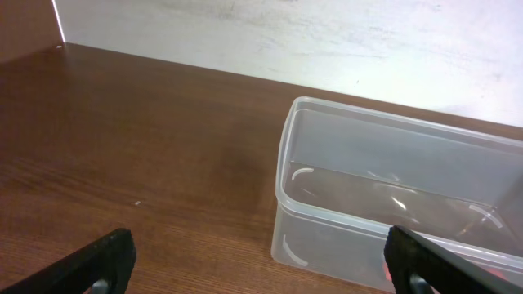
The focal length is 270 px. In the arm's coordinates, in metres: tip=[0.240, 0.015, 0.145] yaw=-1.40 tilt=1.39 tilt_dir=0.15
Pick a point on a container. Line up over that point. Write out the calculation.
Container: pixel (392, 122)
Where the gripper would land: below the picture
Error right in the picture ≈ 0.175 m
Error up in the picture ≈ 0.230 m
Picture right, in the arm's axes = (cos(yaw), sin(yaw)) = (cos(-1.40), sin(-1.40)) = (0.170, -0.985)
Picture up, in the arm's axes = (-sin(yaw), cos(yaw)) = (0.985, 0.170)
Move = error right × picture right + error up × picture up = 0.175 × (0.170, -0.985) + 0.230 × (0.985, 0.170) = (0.256, -0.133) m
New position = tip + move = (0.240, 0.015) + (0.256, -0.133) = (0.496, -0.118) m
Length of the move = √(0.256² + (-0.133)²) = 0.288 m
Lined up before the move (within 0.02 m)? 0.288 ≥ 0.02, so no
